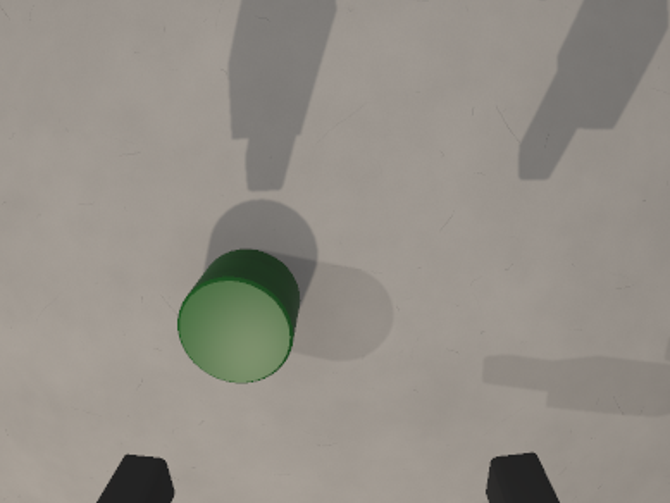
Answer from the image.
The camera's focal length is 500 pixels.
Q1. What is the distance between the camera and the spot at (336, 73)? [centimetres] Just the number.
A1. 20.2

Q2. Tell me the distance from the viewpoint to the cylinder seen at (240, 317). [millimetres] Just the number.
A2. 192

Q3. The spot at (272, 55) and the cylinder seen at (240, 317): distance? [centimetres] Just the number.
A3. 10.9

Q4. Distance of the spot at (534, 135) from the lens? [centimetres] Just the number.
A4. 20.8

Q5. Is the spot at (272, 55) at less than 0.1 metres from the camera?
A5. nope

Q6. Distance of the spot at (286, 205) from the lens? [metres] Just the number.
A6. 0.219

